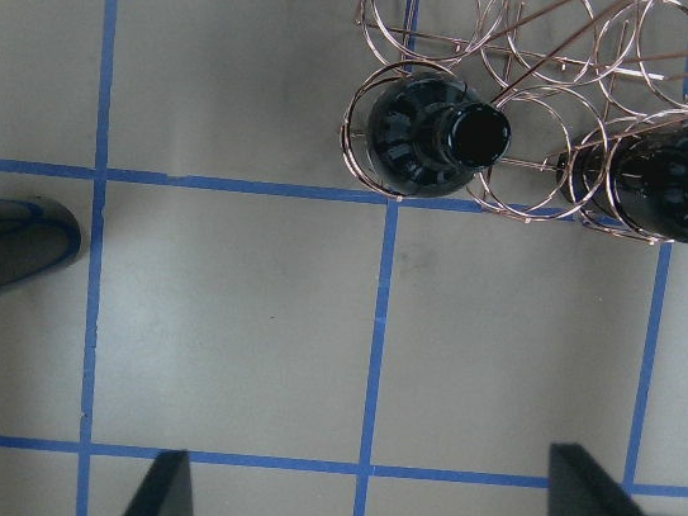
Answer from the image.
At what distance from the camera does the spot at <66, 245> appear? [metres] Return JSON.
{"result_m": 0.457}

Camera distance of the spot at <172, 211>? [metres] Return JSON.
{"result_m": 0.484}

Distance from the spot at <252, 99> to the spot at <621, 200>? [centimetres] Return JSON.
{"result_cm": 28.5}

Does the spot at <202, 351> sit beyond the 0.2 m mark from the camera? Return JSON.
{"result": true}

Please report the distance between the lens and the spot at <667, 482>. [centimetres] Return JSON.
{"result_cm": 54.0}

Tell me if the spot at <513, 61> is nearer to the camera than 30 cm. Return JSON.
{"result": false}

